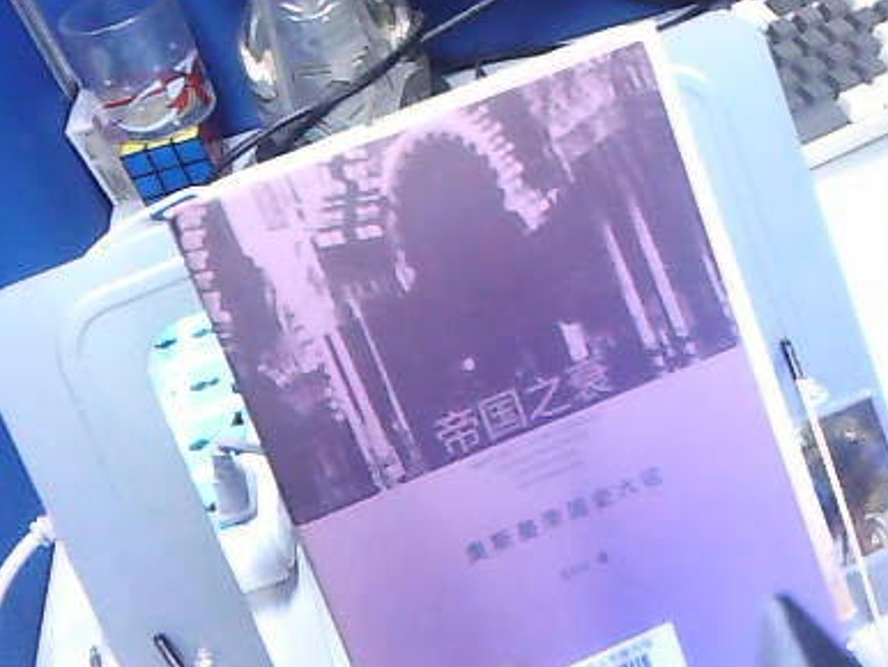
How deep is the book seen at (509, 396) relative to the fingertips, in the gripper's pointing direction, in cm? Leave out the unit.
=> 17.9
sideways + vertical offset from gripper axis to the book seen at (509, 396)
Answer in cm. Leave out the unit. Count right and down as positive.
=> (2.2, 12.6)
